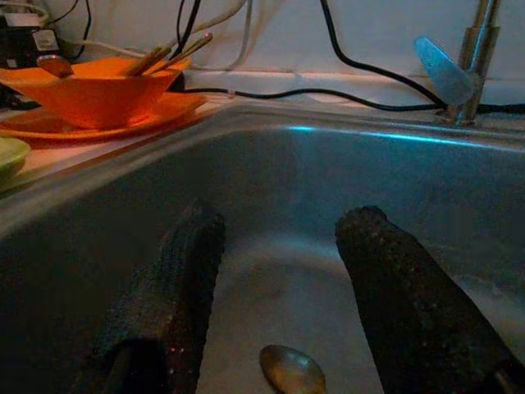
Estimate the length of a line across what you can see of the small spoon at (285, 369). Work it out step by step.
True size: about 5.3 cm
Edges: (262, 369), (321, 369)
Size in the image = 321 - 262 = 59 px
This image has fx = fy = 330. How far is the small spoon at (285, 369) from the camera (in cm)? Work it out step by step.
Depth = focal length * true size / size in the image = 330 * 5.3 / 59 = 29.6 cm
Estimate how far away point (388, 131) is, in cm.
32.8
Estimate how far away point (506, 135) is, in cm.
29.4
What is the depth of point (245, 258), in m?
0.383
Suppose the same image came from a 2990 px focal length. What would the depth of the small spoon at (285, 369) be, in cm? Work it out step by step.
Depth = focal length * true size / size in the image = 2990 * 5.3 / 59 = 268.6 cm
